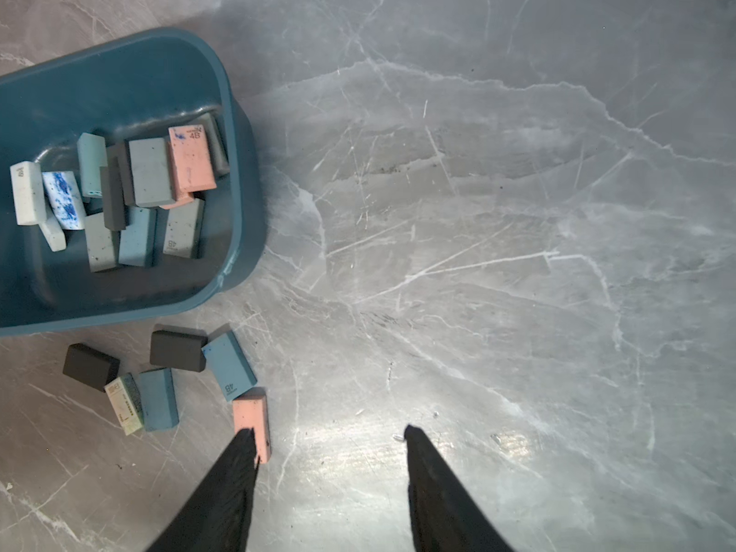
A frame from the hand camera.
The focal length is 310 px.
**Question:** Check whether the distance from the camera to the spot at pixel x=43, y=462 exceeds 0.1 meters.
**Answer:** yep

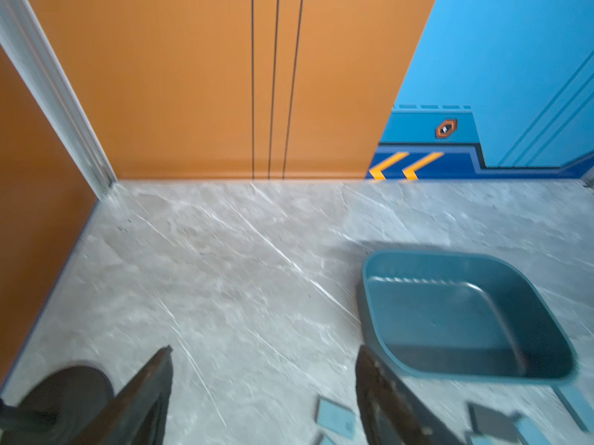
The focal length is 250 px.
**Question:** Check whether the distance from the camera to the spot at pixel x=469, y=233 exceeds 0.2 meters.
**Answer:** yep

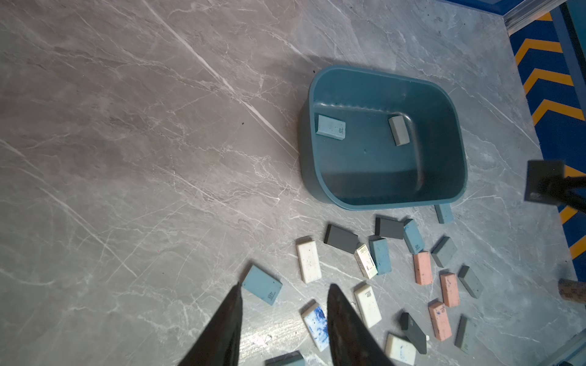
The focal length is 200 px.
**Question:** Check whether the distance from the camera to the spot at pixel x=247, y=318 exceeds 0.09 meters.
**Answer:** yep

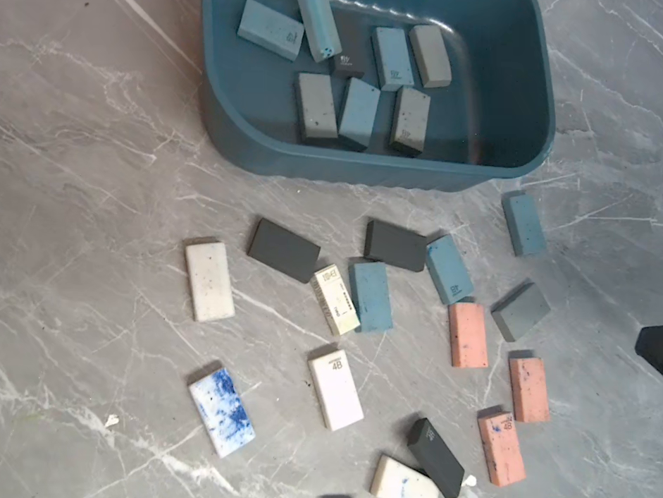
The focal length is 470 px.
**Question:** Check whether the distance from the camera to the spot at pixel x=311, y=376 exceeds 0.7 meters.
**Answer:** nope

